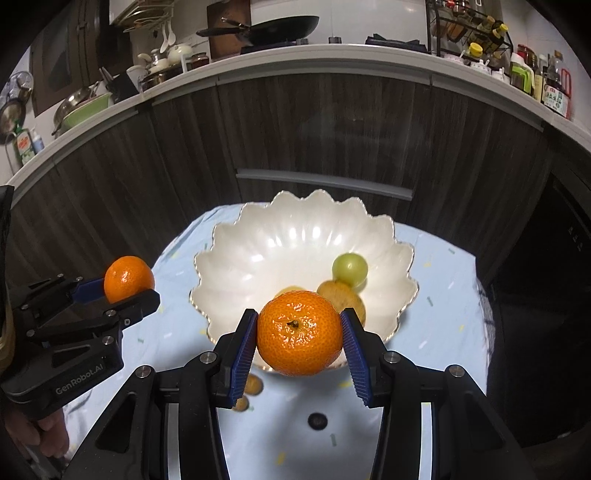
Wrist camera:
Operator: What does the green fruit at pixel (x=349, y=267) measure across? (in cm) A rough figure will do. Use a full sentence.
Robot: The breadth of the green fruit at pixel (x=349, y=267) is about 5 cm.
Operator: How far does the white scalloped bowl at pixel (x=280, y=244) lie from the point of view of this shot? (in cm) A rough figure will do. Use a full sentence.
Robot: The white scalloped bowl at pixel (x=280, y=244) has a depth from the camera of 37 cm.
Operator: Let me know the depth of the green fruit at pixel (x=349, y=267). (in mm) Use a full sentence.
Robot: The green fruit at pixel (x=349, y=267) sits 282 mm from the camera.
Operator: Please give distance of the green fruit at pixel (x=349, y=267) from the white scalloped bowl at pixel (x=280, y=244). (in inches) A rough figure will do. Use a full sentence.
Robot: Taking depth into account, the green fruit at pixel (x=349, y=267) and the white scalloped bowl at pixel (x=280, y=244) are 5 in apart.
